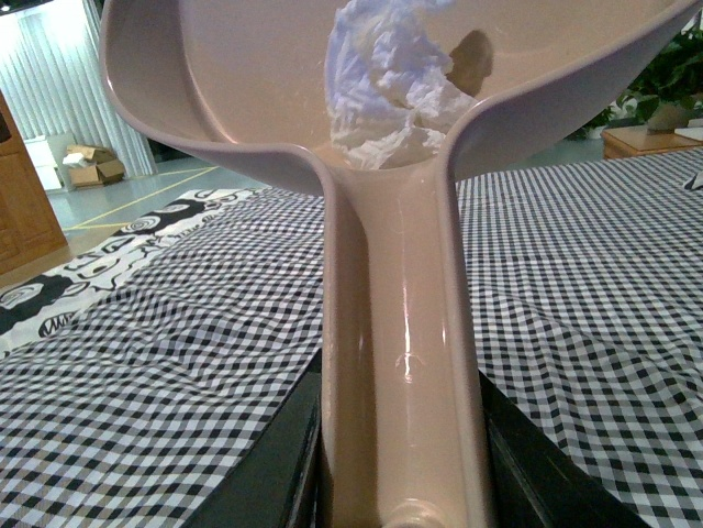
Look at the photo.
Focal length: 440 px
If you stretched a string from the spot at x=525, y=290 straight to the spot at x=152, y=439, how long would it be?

0.582 m

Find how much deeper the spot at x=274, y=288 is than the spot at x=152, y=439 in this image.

0.259 m

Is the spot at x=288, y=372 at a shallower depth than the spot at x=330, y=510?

No

